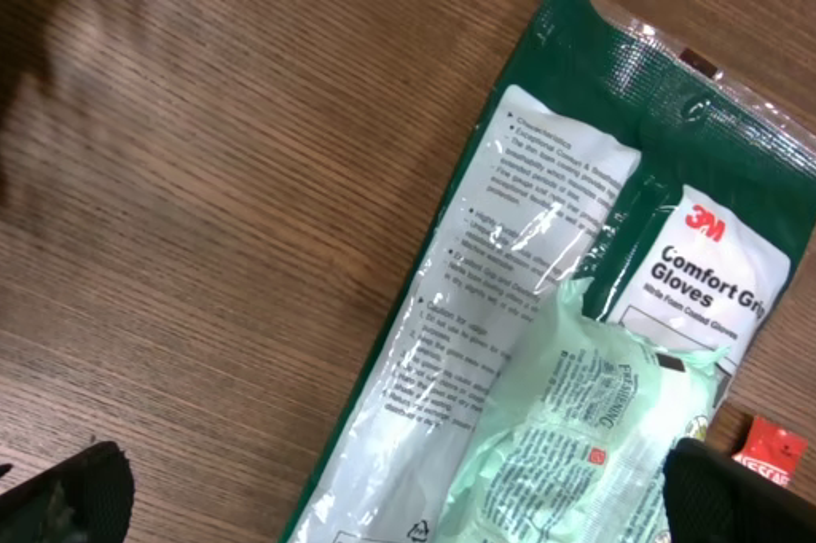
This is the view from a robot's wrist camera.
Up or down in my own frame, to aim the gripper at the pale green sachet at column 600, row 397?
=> Shift down.
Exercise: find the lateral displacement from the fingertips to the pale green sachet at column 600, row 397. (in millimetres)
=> 58 mm right, approximately.
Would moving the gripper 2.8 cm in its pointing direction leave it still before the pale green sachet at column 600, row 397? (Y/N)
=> Y.
